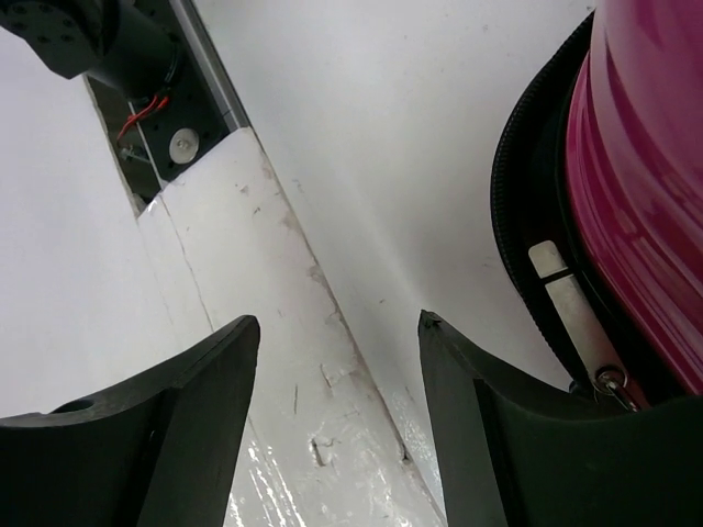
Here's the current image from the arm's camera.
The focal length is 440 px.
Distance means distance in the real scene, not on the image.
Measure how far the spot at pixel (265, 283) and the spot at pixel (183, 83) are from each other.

~183 millimeters

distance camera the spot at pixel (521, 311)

~234 millimeters

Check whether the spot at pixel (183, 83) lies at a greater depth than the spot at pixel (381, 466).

Yes

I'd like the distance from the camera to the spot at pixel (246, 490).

~286 millimeters

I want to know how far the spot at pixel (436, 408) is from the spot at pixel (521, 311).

~133 millimeters

